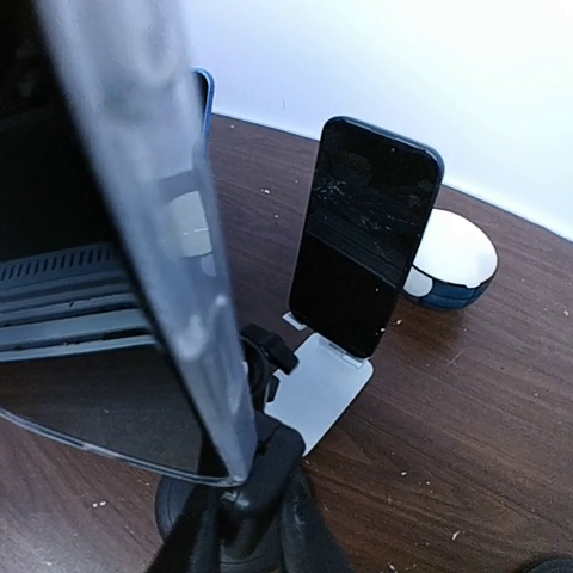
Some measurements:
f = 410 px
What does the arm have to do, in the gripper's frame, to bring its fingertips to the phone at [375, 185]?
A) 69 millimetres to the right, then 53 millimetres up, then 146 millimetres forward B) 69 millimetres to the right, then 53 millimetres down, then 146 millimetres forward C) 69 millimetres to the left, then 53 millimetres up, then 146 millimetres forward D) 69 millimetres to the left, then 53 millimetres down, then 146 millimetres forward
A)
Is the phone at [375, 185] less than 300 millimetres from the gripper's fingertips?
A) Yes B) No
A)
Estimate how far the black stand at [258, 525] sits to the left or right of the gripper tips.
2 millimetres to the right
